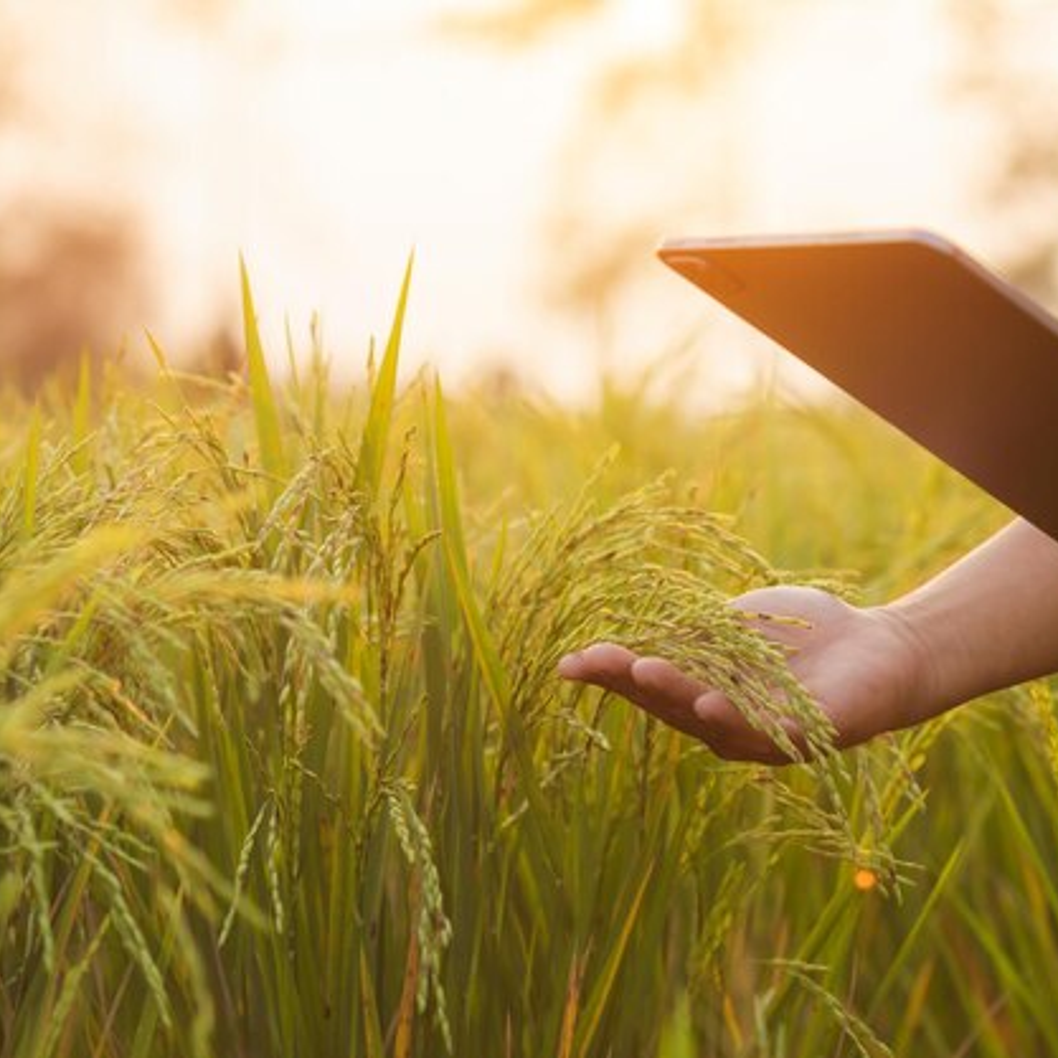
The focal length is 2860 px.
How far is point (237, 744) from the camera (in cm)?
131.6
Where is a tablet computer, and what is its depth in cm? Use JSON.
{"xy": [960, 374], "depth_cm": 124.8}
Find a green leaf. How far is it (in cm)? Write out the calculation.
Position in the image: (384, 399)
Edges: (366, 490), (412, 254)
Size in pixels = sqrt((412 - 366)^2 + (490 - 254)^2) = 240 px
Physical size: about 11.3 cm
Depth = focal length * physical size / size in pixels = 2860 * 11.3 / 240 = 134.7 cm
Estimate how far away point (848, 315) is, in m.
1.253
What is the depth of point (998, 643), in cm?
148.1
